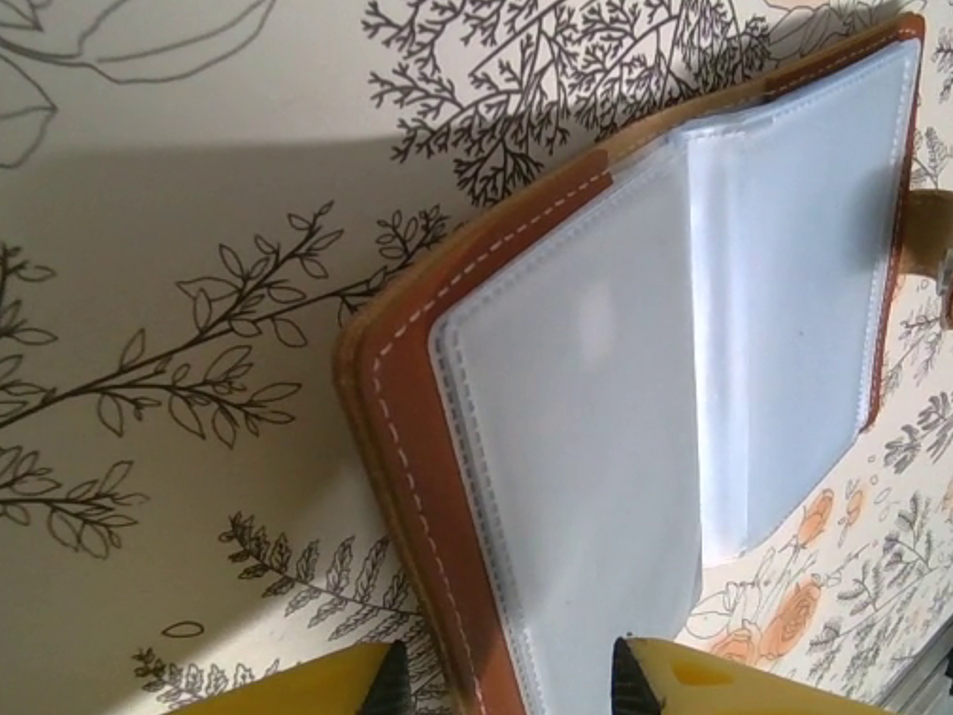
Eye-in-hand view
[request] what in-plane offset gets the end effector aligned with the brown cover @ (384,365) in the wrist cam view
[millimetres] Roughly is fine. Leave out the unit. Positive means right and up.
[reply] (-14, 42)
